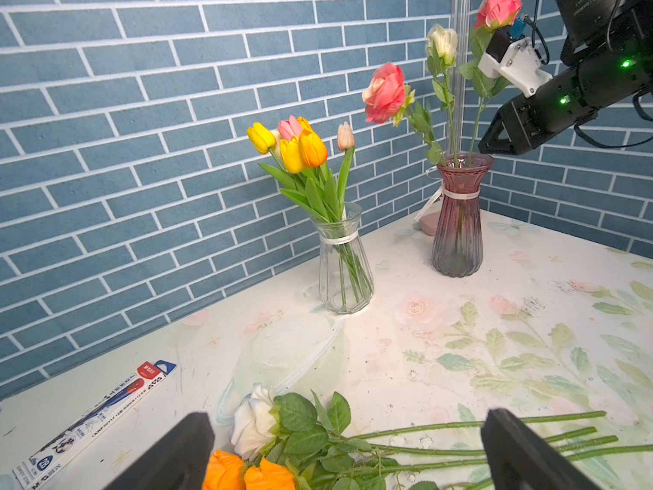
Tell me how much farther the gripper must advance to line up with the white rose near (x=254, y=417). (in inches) Around 5.9 in forward.
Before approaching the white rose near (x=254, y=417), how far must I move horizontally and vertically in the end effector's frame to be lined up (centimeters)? It's 10.4 cm to the left and 21.7 cm down.
